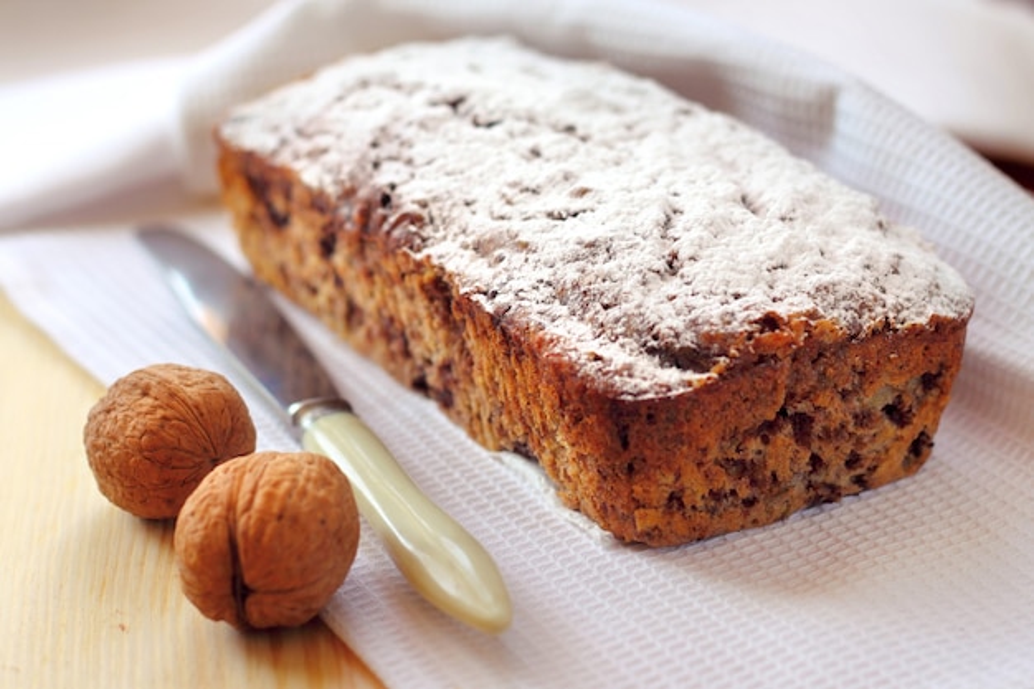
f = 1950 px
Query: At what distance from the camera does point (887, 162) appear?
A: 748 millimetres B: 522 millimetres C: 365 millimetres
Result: B
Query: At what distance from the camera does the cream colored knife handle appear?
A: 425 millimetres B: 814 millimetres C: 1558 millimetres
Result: A
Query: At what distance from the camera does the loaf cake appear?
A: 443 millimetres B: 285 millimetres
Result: A
